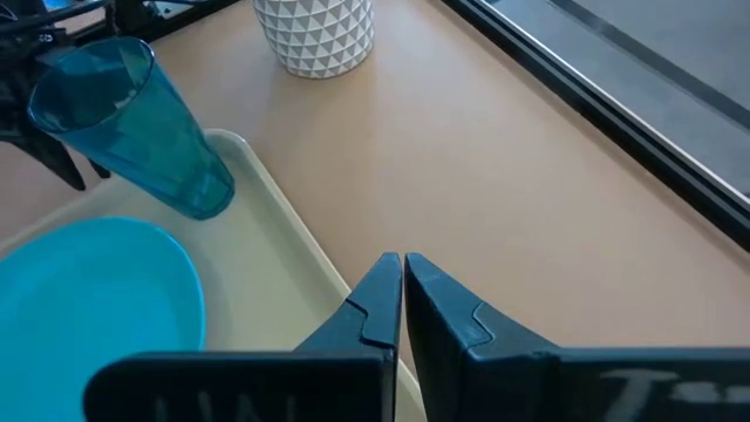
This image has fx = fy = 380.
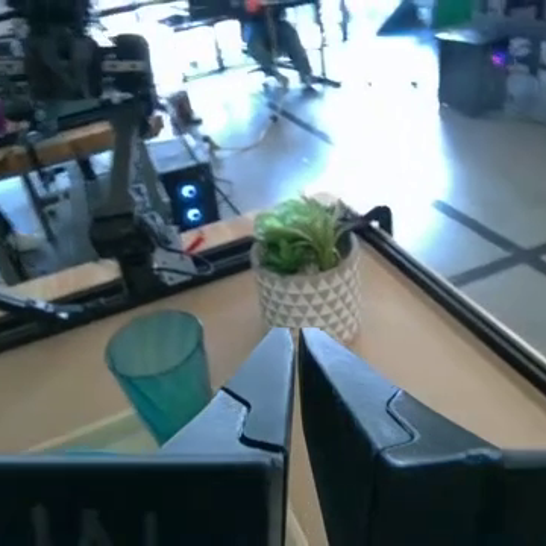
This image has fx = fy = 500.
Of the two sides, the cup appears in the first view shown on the left.
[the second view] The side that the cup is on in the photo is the left.
